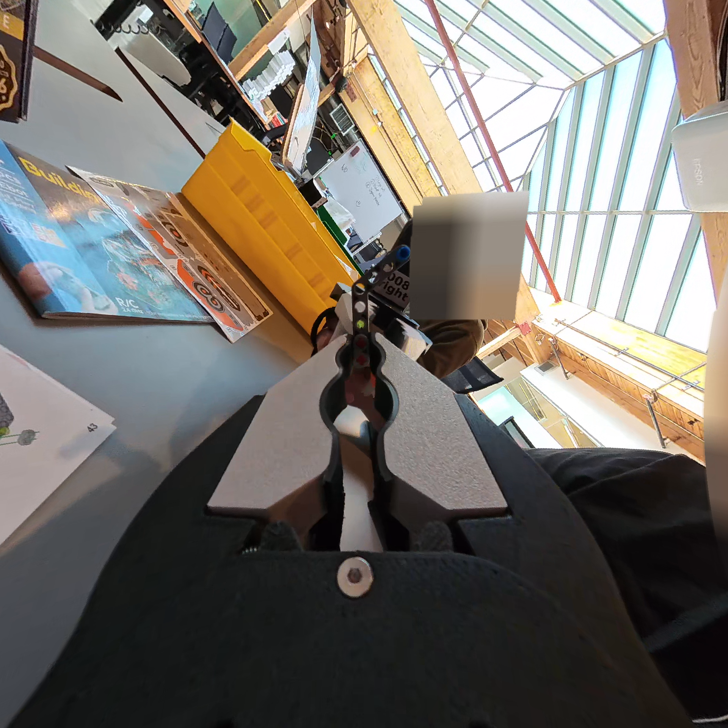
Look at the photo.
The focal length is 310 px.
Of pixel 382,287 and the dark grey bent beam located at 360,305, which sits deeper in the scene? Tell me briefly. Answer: Pixel 382,287 sits farther back.
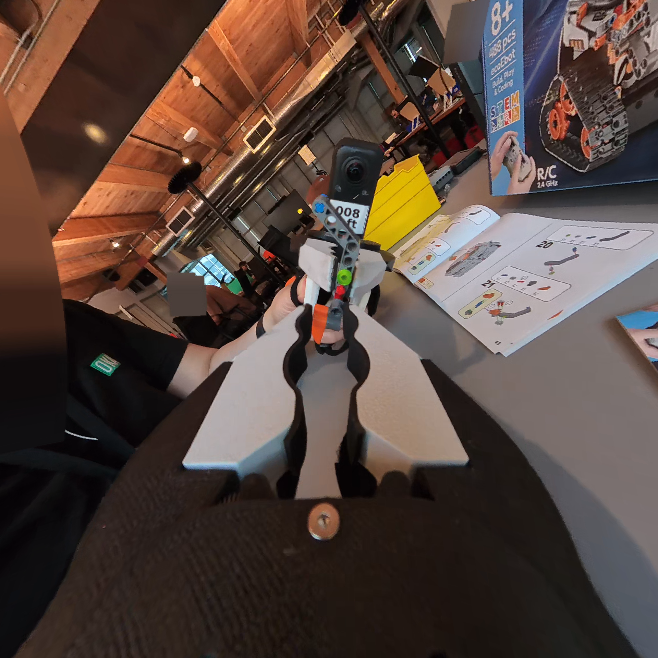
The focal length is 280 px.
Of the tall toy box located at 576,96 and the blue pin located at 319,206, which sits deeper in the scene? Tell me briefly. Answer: The tall toy box sits farther back.
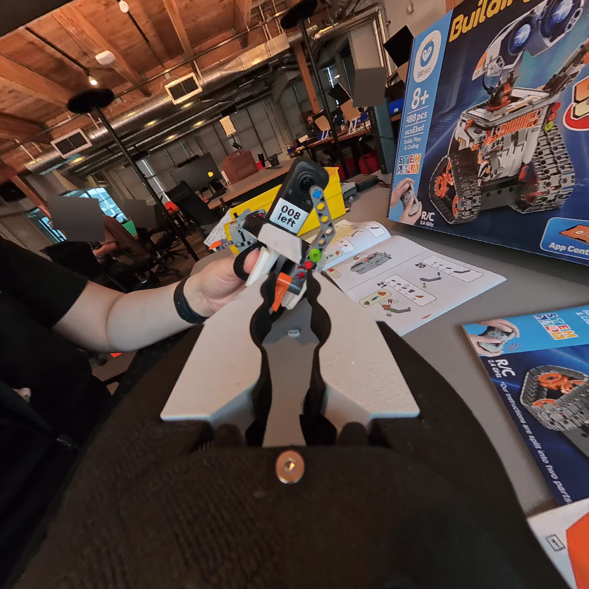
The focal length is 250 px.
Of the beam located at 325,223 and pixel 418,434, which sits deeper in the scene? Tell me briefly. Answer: The beam located at 325,223 sits farther back.
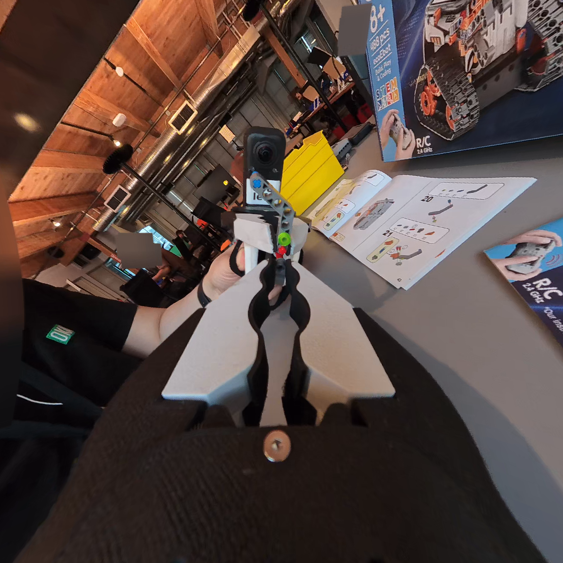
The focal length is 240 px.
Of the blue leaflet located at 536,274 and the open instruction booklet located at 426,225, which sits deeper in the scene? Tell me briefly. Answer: The open instruction booklet sits farther back.
